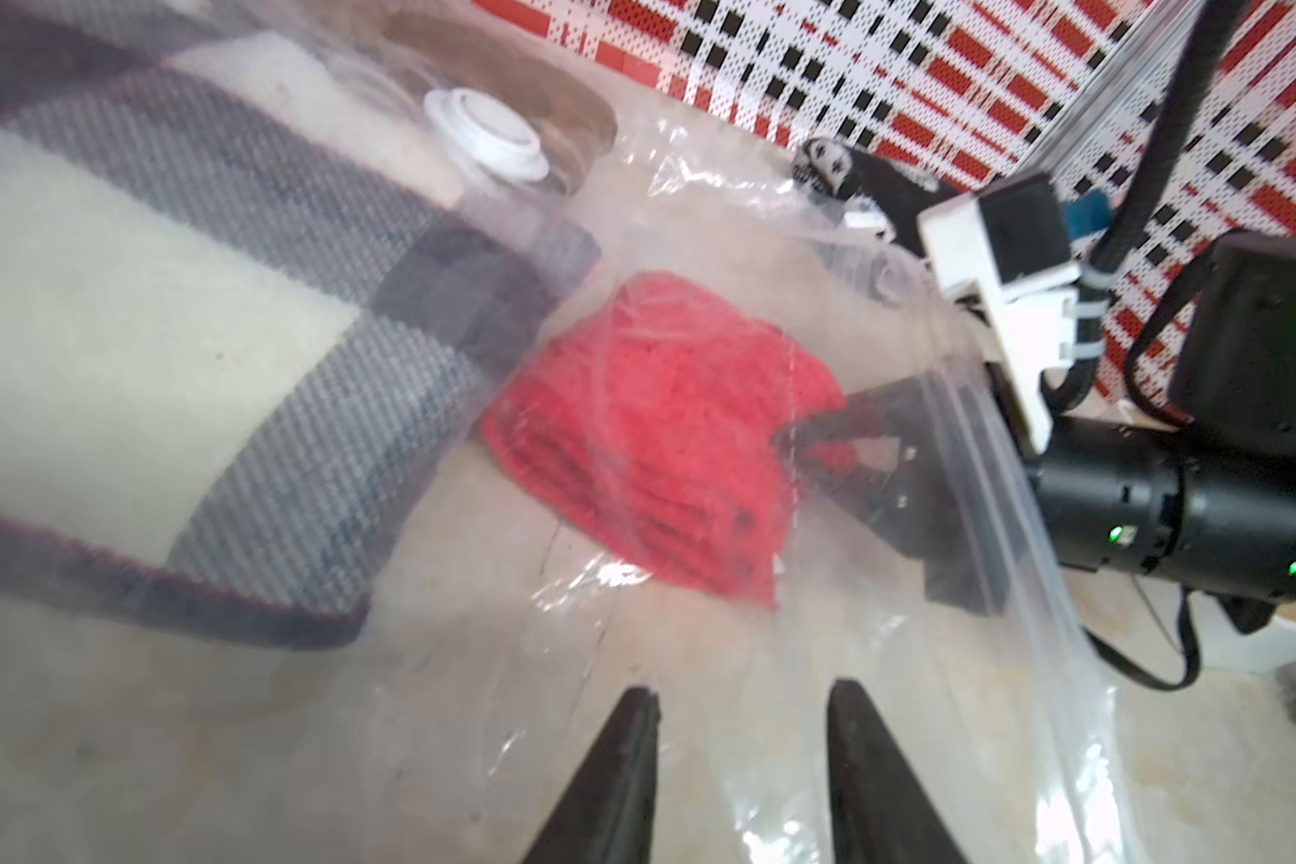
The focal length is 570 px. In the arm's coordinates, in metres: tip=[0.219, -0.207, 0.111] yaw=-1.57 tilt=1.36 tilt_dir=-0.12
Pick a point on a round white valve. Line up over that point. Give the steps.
Round white valve: pixel (483, 130)
Where the gripper would land: (550, 859)
Offset right in the image ≈ -0.103 m
Offset up in the image ≈ 0.208 m
Image right, in the arm's axes = (cos(yaw), sin(yaw)) = (cos(-1.57), sin(-1.57)) = (0.001, -1.000)
Image up, in the arm's axes = (-sin(yaw), cos(yaw)) = (1.000, 0.001)
Move = offset right × image right + offset up × image up = -0.103 × (0.001, -1.000) + 0.208 × (1.000, 0.001) = (0.208, 0.103) m
New position = tip + move = (0.219, -0.207) + (0.208, 0.103) = (0.427, -0.104) m
Distance to move = √(0.208² + 0.103²) = 0.232 m
Lined up before moving (within 0.02 m)? 0.232 ≥ 0.02, so no
